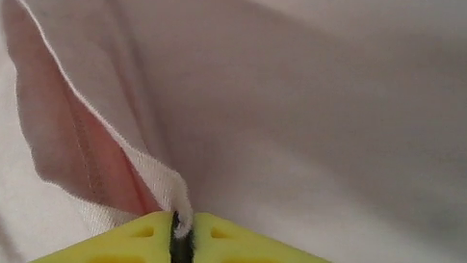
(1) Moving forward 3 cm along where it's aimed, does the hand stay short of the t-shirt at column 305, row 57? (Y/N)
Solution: Y.
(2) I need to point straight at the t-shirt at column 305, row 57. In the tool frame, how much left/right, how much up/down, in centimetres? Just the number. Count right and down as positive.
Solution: 4.2, -2.6
